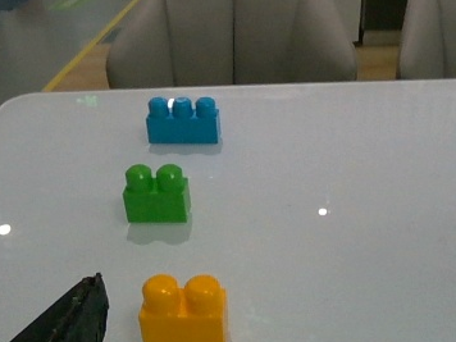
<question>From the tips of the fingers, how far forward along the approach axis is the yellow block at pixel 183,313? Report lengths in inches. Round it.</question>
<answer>8 inches</answer>
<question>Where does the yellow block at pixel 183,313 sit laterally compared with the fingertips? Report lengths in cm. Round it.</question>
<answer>left by 6 centimeters</answer>
